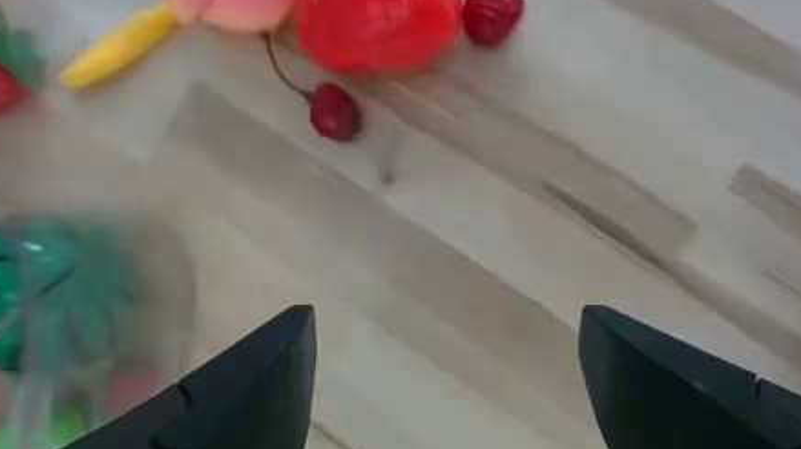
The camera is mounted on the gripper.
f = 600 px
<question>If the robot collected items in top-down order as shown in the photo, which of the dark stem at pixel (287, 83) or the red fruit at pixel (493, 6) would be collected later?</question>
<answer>the dark stem</answer>
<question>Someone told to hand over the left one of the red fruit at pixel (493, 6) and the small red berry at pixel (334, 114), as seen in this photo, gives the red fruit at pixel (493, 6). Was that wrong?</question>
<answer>yes</answer>
